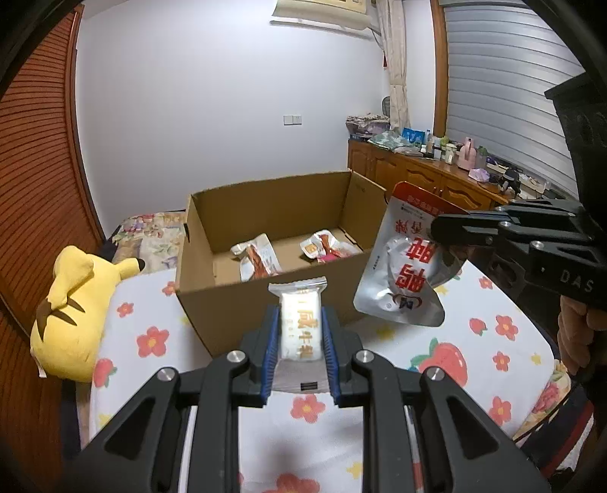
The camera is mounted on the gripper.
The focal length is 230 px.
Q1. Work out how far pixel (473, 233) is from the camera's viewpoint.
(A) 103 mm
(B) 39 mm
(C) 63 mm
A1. A

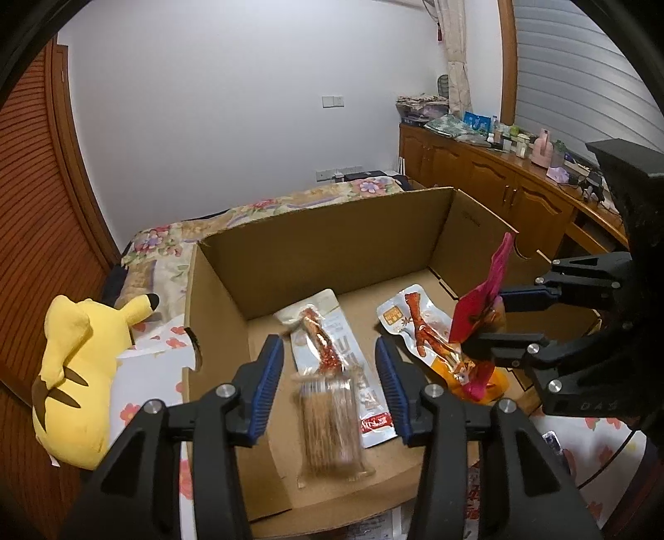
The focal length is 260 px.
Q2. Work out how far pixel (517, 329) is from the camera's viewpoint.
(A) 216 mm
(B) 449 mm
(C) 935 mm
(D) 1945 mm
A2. A

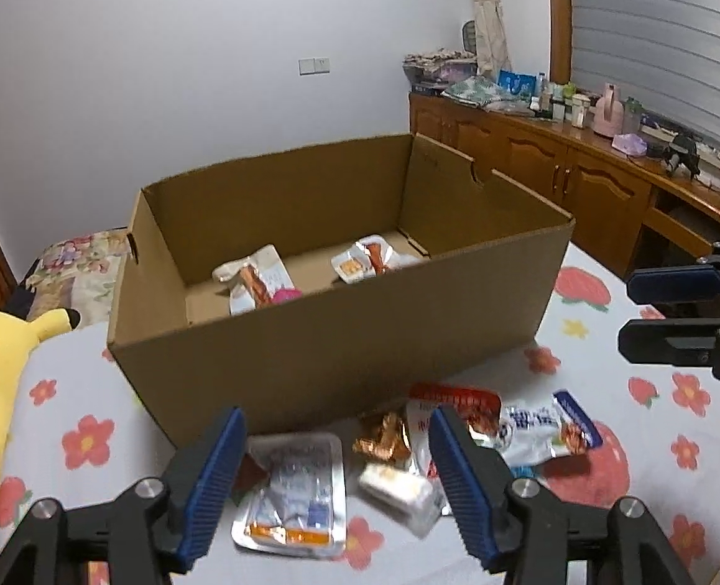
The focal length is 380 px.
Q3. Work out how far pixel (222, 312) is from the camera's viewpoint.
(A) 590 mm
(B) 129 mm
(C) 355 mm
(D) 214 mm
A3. C

